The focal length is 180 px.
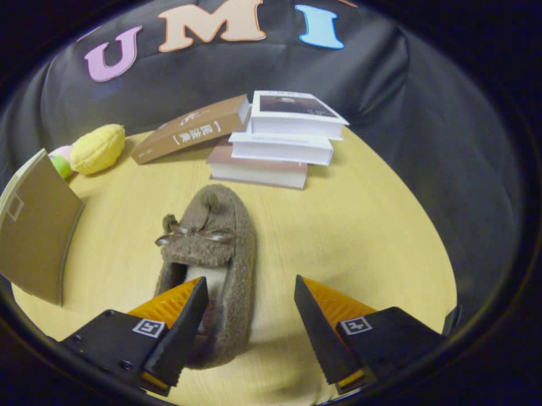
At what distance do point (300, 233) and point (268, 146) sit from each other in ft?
0.546

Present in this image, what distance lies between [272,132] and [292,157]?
63 mm

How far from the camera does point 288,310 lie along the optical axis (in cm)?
18.6

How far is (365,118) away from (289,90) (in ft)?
1.118

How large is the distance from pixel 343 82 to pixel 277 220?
64.6 cm

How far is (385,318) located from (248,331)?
166mm

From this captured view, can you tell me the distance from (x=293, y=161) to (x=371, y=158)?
0.248 meters

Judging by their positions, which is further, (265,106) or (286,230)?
(265,106)

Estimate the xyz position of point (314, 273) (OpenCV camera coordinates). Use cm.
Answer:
(5.9, 10.5, 22.2)

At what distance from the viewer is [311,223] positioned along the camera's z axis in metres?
0.276

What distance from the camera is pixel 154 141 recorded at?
30.4 cm

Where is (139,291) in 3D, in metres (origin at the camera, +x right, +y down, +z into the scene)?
(-0.174, 0.137, 0.174)

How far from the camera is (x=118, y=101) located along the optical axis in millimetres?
425

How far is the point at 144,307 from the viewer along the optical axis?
79 millimetres

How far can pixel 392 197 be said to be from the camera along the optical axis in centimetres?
33.5

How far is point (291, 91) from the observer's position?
1.814ft

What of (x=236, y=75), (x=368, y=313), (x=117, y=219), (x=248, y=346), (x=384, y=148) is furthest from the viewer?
(x=384, y=148)

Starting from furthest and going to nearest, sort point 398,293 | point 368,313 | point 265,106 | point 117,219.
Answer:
1. point 265,106
2. point 117,219
3. point 398,293
4. point 368,313

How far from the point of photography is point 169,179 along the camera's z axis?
0.315 meters

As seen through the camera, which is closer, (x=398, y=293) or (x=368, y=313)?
(x=368, y=313)

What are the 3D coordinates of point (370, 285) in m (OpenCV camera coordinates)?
(0.145, 0.130, 0.211)

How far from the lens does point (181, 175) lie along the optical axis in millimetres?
323

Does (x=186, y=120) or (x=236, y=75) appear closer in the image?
(x=186, y=120)
